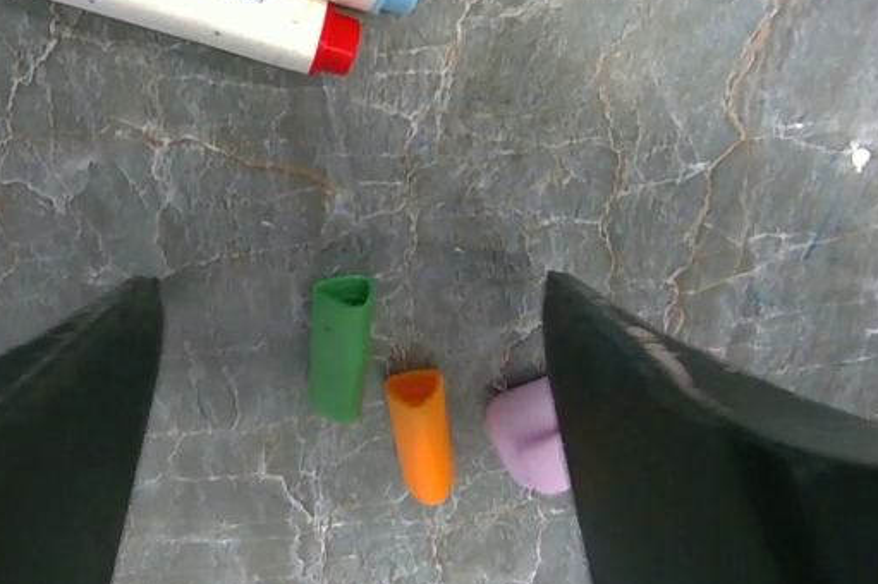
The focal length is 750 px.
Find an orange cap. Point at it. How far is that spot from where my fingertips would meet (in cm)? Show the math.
Where the fingertips would meet: at (350, 291), depth ≈ 14.9 cm
Orange cap: at (420, 433), depth ≈ 16.1 cm
Ahead = object depth − fingertip depth = 16.1 − 14.9 = 1.2 cm
Right of the fingertips ≈ 1.5 cm
Down from the fingertips ≈ 3.2 cm
Straight-line distance = √(ahead² + right² + down²) = √(1.2² + 1.5² + 3.2²) = 3.7 cm
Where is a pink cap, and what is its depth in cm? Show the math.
Location: (526, 437)
Opposite edges: (513, 385), (536, 493)
Apparent span = √((536 − 513)² + (493 − 385)²) = 110 px
Physical span ≈ 2.4 cm
Distance = focal length × physical span ÷ apparent span = 750 × 2.4 ÷ 110 = 16.4 cm
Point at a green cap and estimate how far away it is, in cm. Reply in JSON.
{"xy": [339, 347], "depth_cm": 15.3}
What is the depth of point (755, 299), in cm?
16.0
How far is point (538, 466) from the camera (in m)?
0.156
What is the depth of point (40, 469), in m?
0.092
